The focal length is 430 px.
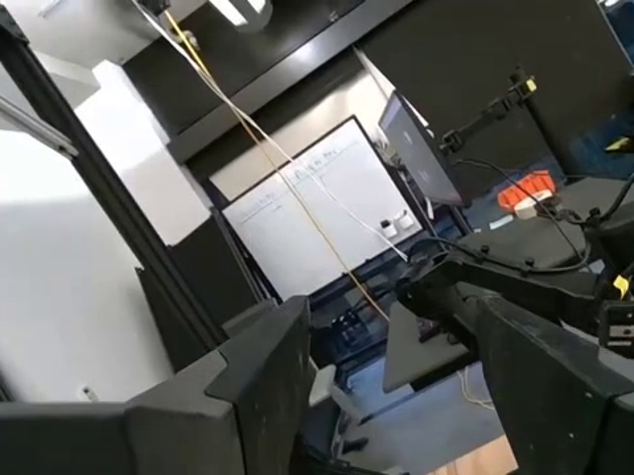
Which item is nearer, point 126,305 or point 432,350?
point 432,350

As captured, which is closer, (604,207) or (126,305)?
(604,207)

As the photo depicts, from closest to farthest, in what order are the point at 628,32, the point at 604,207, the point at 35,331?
the point at 604,207 < the point at 35,331 < the point at 628,32

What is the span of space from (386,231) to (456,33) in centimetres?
138.0

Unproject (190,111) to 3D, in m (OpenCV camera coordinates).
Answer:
(-0.901, -0.911, 3.182)

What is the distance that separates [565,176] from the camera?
1253 mm

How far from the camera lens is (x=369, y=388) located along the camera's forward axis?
3123mm

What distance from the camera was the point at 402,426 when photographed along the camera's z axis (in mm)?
2515

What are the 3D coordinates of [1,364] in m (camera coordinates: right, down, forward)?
(-1.497, 0.610, 2.168)

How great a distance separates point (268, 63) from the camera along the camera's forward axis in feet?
9.861

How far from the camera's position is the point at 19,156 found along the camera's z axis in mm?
2789

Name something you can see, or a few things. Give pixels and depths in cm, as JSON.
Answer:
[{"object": "whiteboard", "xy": [307, 198], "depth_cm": 289.6}]

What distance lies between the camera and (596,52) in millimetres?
2583

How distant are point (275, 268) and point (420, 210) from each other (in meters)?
1.094

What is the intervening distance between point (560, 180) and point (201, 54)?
264.1cm

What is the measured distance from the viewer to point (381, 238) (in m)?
2.845

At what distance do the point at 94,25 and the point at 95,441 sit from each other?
3.352 meters

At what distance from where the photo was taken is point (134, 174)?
123.66 inches
